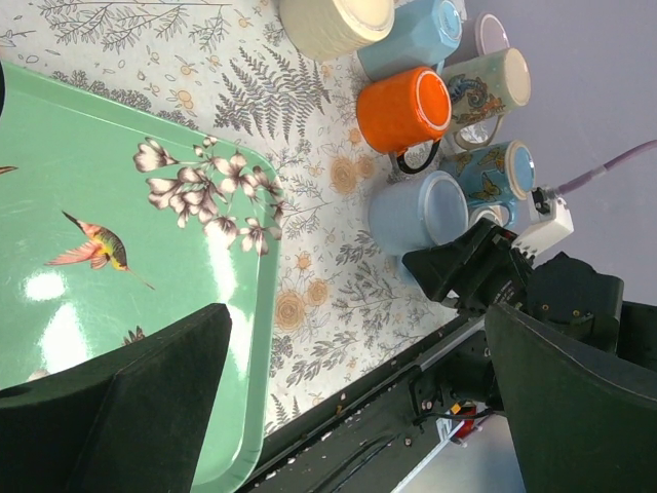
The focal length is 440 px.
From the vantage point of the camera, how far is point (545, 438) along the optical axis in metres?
0.097

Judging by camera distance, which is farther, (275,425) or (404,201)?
(404,201)

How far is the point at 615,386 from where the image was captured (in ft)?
0.234

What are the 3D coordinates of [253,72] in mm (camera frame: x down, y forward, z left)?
(-173, 448, 74)

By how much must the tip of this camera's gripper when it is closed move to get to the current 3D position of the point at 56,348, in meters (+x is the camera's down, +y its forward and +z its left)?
(0.051, 0.171, 0.198)

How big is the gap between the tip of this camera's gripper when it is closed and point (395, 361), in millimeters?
442

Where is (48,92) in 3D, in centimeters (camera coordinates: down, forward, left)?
(-10.7, 32.4, 19.4)

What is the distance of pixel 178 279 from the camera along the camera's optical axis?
38.0 centimetres

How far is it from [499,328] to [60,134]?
0.333 metres

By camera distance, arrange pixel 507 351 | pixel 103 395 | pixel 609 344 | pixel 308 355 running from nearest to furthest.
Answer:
pixel 103 395 < pixel 507 351 < pixel 609 344 < pixel 308 355

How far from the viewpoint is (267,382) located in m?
0.411

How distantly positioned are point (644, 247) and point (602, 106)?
0.792ft

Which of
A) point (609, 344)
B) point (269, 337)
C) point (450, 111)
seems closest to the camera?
point (609, 344)

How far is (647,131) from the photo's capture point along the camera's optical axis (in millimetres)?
642

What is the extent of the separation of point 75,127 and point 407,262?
1.100 ft

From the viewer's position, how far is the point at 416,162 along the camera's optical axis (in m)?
0.616

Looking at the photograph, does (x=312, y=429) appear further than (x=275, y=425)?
Yes

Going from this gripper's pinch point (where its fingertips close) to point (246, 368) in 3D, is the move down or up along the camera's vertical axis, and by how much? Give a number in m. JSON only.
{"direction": "down", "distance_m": 0.093}

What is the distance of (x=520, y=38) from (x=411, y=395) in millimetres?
628

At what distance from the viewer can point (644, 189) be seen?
2.174 feet

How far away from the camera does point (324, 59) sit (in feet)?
1.634

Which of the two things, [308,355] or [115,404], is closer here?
[115,404]

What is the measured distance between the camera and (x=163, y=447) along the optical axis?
4.06 inches

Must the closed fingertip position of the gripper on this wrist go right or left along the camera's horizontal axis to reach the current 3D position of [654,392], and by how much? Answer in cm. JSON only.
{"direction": "right", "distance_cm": 4.2}

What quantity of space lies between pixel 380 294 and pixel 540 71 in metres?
0.507

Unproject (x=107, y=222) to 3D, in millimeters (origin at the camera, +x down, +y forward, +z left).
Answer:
(-18, 348, 166)

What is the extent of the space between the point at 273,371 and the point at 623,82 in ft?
2.208
